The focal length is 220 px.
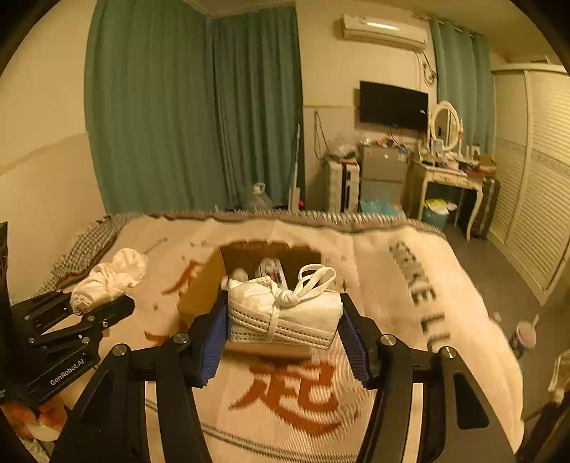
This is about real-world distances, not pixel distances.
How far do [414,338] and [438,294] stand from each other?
0.096 meters

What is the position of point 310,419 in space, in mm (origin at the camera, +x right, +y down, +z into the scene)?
(37, 260, 235)

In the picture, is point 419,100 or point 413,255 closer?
point 413,255

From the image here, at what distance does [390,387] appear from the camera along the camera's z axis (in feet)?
0.170

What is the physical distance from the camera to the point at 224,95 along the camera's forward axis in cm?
189.3

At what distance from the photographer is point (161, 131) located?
1255 millimetres

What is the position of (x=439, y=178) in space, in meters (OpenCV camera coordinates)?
(1.359, -0.526, 1.532)

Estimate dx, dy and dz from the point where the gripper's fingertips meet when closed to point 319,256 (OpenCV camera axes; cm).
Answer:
(6.7, -0.2, 29.2)

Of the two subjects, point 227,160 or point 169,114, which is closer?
point 169,114

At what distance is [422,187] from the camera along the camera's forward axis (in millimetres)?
1647

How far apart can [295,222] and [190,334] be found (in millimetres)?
647

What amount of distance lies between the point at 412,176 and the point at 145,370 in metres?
2.288

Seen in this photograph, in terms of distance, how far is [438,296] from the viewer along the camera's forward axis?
29.8 cm

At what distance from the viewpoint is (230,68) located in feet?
5.748

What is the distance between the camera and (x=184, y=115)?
4.888ft

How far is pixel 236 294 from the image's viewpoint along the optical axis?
10.6 cm

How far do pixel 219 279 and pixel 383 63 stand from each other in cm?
232.4

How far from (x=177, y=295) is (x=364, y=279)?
424mm

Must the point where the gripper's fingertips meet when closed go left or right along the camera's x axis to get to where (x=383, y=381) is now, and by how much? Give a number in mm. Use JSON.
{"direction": "right", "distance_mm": 33}

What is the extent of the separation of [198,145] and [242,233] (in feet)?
5.014

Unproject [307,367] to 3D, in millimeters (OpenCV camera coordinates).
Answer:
(38, 212, 317)

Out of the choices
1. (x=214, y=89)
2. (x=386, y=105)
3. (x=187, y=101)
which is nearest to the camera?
(x=187, y=101)

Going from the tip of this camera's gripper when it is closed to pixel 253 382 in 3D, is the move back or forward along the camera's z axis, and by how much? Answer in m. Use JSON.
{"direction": "forward", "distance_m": 0.168}

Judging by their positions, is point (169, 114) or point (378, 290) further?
point (169, 114)

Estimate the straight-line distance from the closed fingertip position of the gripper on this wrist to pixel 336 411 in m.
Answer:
0.246

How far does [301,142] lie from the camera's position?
2057mm

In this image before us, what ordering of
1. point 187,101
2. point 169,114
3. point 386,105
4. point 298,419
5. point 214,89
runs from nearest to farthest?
1. point 298,419
2. point 169,114
3. point 187,101
4. point 386,105
5. point 214,89
